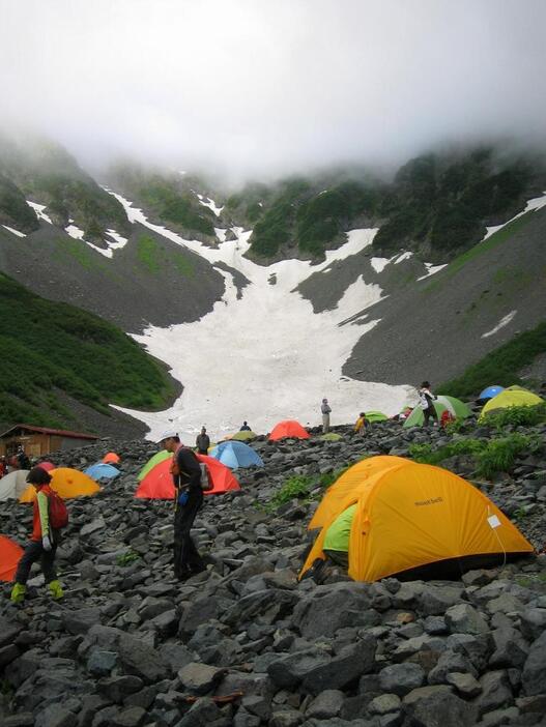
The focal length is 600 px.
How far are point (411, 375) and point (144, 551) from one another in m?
54.7

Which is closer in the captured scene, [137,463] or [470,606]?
[470,606]

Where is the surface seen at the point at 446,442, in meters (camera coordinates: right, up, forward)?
(4.70, -2.15, 16.38)

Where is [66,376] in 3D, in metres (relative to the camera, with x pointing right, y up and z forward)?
(-20.19, -1.27, 59.03)

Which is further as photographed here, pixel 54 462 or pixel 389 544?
pixel 54 462

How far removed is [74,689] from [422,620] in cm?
388

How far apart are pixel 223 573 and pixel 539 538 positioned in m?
4.96

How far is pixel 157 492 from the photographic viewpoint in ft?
61.5

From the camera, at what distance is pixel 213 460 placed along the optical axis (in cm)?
1902

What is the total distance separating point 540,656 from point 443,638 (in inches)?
40.7

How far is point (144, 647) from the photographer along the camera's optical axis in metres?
6.80

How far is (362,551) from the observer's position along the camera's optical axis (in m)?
8.17

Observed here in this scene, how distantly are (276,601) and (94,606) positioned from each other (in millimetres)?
3399

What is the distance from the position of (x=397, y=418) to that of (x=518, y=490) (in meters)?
24.9

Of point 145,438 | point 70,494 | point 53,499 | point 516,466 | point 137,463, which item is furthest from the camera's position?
point 145,438

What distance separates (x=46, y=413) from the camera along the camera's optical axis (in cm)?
4841

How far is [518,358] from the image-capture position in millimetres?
51125

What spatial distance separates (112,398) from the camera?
6112cm

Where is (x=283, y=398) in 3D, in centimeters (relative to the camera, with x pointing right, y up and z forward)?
(111, -372, 6469)

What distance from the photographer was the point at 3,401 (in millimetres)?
45625

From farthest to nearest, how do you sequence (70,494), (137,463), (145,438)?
(145,438) → (137,463) → (70,494)

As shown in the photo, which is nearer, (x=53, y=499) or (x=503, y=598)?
(x=503, y=598)

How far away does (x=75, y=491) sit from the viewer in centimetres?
2188
